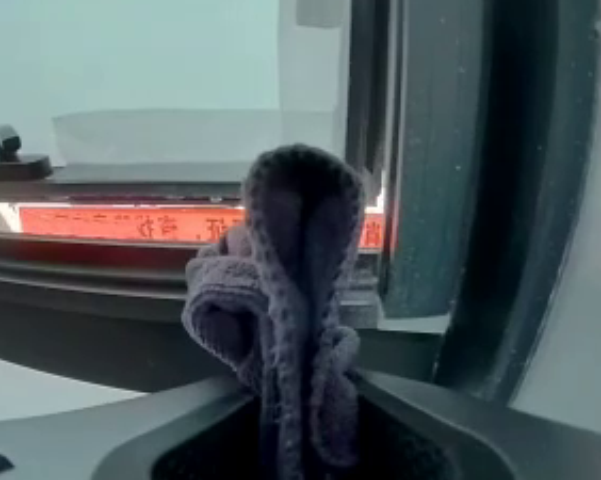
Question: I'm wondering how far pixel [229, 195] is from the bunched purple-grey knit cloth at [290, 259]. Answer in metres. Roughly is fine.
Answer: 0.23

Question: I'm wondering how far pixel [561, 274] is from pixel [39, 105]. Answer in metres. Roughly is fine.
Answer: 0.47

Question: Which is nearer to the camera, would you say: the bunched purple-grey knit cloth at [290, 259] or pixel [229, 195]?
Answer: bunched purple-grey knit cloth at [290, 259]

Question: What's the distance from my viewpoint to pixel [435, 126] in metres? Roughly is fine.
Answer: 0.11

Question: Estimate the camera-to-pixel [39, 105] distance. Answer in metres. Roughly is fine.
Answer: 0.29

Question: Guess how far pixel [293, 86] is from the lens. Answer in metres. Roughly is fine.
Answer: 0.28

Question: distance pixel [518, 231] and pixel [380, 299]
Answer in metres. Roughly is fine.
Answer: 0.07

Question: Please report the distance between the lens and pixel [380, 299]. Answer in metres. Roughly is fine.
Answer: 0.15

